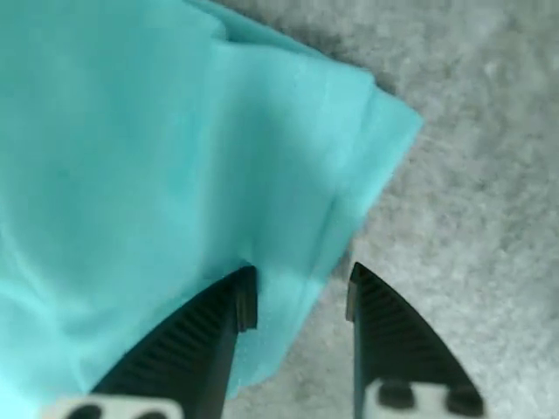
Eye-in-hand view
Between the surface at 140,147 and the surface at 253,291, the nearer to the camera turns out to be the surface at 140,147.
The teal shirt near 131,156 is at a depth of 10 cm.
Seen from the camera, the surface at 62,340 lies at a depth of 12 cm.
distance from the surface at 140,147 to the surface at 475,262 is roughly 11 cm
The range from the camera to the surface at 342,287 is 13 cm.
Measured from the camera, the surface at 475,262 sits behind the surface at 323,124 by 4 cm.
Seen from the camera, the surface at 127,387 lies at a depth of 8 cm.
